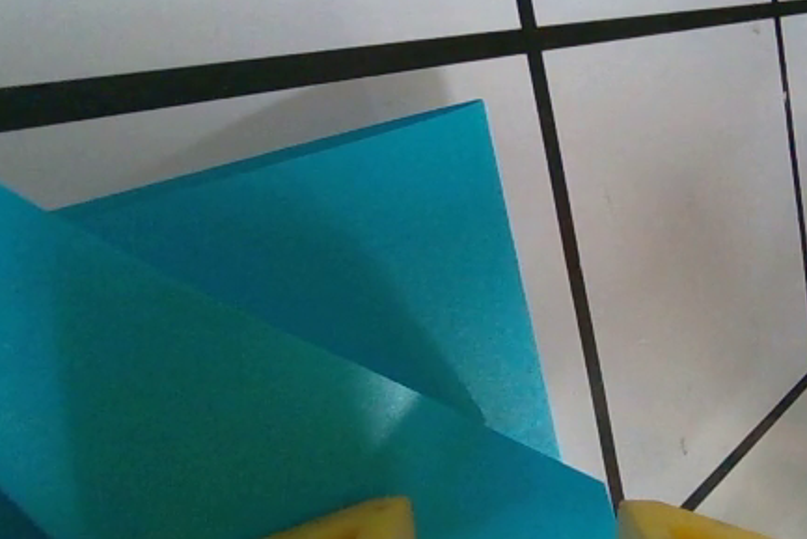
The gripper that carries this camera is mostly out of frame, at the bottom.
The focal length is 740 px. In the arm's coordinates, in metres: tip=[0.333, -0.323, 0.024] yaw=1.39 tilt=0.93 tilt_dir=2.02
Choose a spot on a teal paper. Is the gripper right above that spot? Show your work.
Teal paper: at (368, 245)
Where the gripper would land: (499, 532)
Gap right in the image ~ -0.017 m
Gap up in the image ~ 0.037 m
Image right, in the arm's axes = (cos(yaw), sin(yaw)) = (cos(1.39), sin(1.39)) = (0.180, 0.984)
Image up, in the arm's axes = (-sin(yaw), cos(yaw)) = (-0.984, 0.180)
Move = gap right * image right + gap up * image up = -0.017 * (0.180, 0.984) + 0.037 * (-0.984, 0.180) = (-0.039, -0.010) m
Target = tip + move = (0.333, -0.323) + (-0.039, -0.010) = (0.294, -0.333) m
Distance to move = sqrt((-0.039)**2 + (-0.010)**2) = 0.040 m
Lined up (within 0.02 m)? 0.040 >= 0.02, so no
